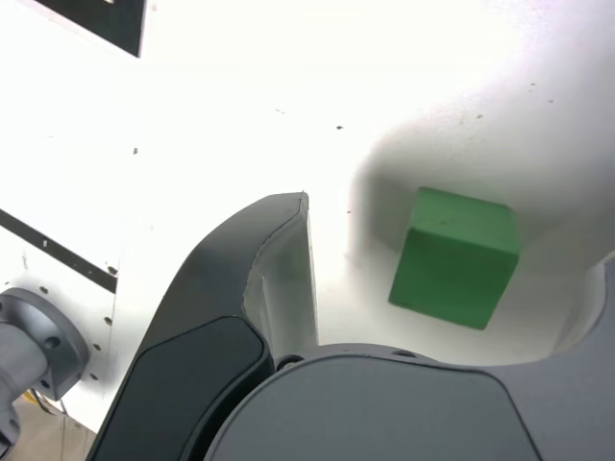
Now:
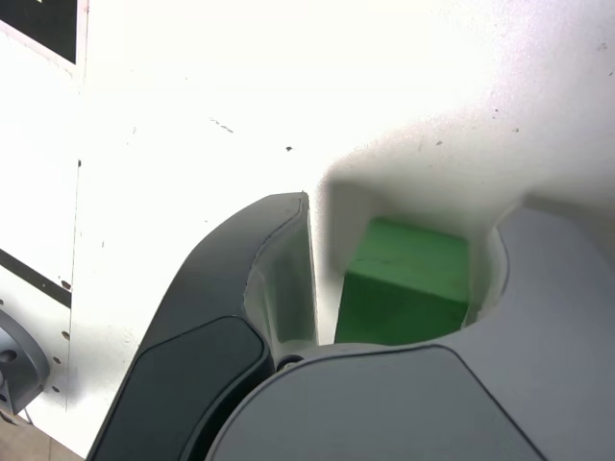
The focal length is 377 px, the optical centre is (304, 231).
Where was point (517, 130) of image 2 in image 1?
[552, 101]
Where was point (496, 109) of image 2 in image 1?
[532, 84]
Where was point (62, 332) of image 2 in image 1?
[105, 318]
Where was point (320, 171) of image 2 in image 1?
[367, 147]
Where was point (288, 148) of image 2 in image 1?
[338, 127]
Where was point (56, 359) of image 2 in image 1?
[96, 346]
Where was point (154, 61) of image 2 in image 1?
[214, 53]
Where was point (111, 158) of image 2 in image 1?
[167, 145]
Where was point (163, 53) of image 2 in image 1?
[224, 44]
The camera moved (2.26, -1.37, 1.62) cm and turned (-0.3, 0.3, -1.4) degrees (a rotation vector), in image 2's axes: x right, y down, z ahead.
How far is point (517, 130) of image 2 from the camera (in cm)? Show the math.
Match in image 1: (552, 101)
Lens distortion: small
Corrected for the turn = (552, 101) rotated by (0.3, -0.3, 1.4) degrees = (553, 105)
Shift in x = 553 - 517 = 36 px
Pixels from centre = 553 - 304 = 249 px
Depth = (focal length * move right - pixels from centre * move ahead) / shift = (377 * 2.26 - 249 * 1.62) / 36 = (852.02 - 403.38) / 36 = 448.64 / 36 = 12.5 cm
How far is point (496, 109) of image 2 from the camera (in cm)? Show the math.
Match in image 1: (532, 84)
Lens distortion: small
Corrected for the turn = (532, 84) rotated by (0.3, -0.3, 1.4) degrees = (533, 88)
Shift in x = 533 - 496 = 37 px
Pixels from centre = 533 - 304 = 229 px
Depth = (focal length * move right - pixels from centre * move ahead) / shift = (377 * 2.26 - 229 * 1.62) / 37 = (852.02 - 370.98) / 37 = 481.04 / 37 = 13.0 cm
